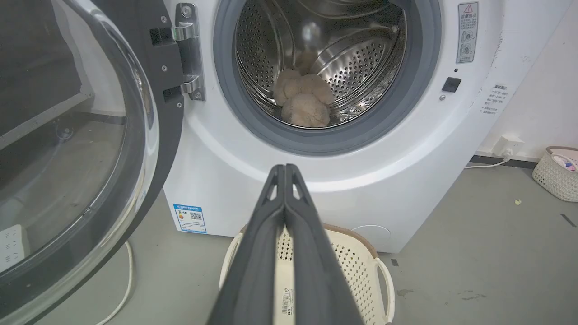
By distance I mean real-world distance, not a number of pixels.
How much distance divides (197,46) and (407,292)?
0.704 meters

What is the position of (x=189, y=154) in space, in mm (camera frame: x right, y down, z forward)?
(-183, -4, 426)

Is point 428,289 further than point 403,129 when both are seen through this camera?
Yes

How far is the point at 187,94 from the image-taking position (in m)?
0.371

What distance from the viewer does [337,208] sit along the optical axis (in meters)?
0.491

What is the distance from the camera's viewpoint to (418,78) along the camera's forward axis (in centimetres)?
33.3

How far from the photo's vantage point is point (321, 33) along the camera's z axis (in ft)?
2.045

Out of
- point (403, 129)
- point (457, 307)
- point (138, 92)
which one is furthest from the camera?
point (457, 307)

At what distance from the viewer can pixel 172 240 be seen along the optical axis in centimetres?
59.3

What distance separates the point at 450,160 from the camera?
0.395 m

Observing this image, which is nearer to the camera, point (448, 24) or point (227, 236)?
point (448, 24)

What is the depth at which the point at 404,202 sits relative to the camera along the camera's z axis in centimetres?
46.8

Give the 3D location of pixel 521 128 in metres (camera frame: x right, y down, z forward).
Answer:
(1.066, -0.122, 0.927)

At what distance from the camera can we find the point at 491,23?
27.8 centimetres

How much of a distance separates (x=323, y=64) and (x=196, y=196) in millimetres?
522

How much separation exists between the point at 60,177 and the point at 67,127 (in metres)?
0.059

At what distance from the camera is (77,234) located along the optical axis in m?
0.240

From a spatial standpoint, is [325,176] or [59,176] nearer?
[59,176]

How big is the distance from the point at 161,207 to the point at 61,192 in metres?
0.464

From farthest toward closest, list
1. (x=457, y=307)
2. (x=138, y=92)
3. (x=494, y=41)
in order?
(x=457, y=307) → (x=494, y=41) → (x=138, y=92)

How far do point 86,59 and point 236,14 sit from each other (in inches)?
7.55

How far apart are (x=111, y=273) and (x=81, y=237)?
380mm

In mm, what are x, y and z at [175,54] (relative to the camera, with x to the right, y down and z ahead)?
(-146, -137, 293)
